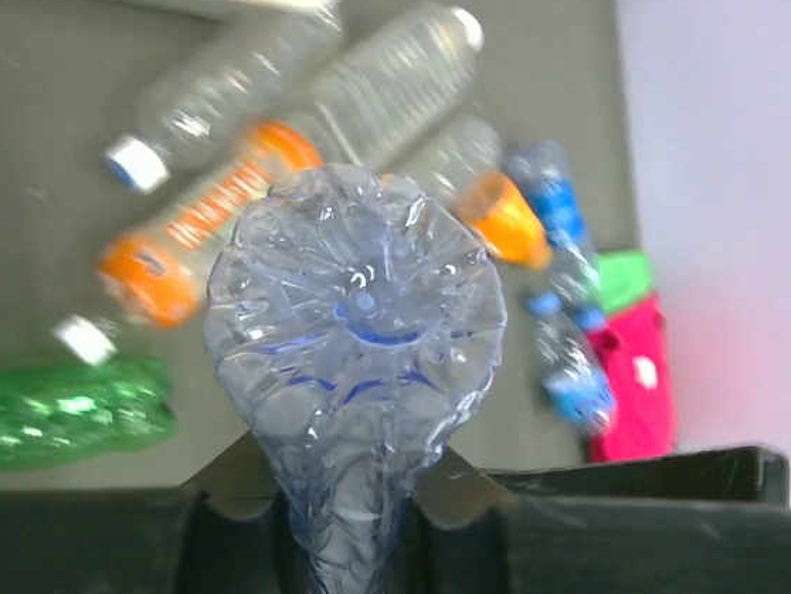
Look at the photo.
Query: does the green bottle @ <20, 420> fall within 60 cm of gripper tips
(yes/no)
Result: Yes.
